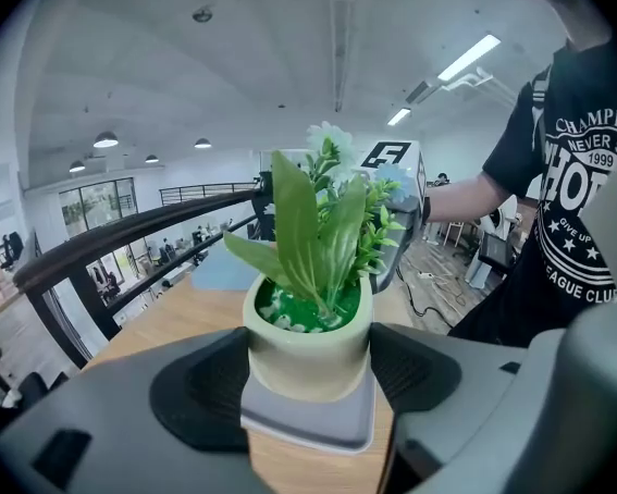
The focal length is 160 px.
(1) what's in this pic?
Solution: A gripper is holding a small potted plant above a wooden surface in a bright indoor space, with a person in a black printed t-shirt on the right.
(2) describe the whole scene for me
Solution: The view looks out over two gripper fingers closed on a cream pot with green leaves and pale flowers, above a wooden tabletop with a gray tray on it. A person in a black t-shirt with white lettering stands on the right, and a dark railing runs along the left. Behind them is a large white room with ceiling lights, tall windows and more equipment.
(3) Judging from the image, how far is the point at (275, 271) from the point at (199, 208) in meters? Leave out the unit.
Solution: 0.80
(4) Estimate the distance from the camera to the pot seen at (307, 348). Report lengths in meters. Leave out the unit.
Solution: 0.07
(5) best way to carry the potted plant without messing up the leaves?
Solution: Hold the pot, keep it upright
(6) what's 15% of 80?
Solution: 15% of 80 is 12.
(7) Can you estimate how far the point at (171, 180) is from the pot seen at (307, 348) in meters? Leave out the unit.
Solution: 8.33
